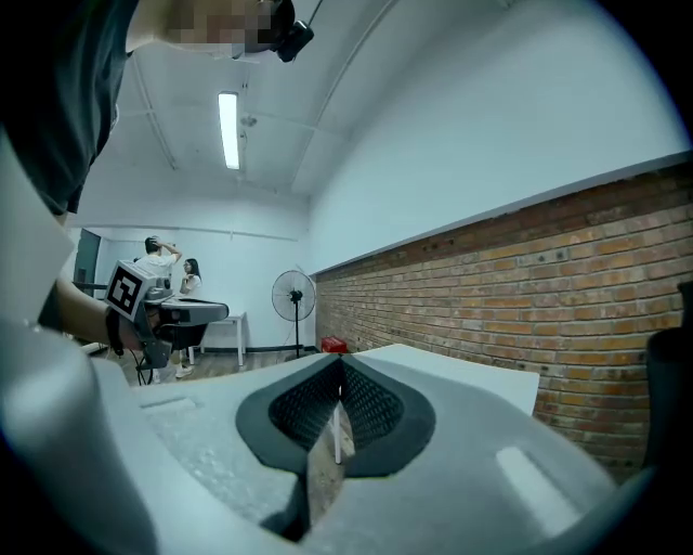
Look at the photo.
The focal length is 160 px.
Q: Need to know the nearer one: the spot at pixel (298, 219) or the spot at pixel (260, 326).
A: the spot at pixel (260, 326)
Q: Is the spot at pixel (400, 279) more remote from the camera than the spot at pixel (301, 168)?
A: no
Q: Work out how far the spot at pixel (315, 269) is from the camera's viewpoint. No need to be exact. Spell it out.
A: nine feet
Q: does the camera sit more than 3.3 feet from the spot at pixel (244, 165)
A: yes
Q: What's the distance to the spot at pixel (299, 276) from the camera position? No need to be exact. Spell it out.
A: ten feet
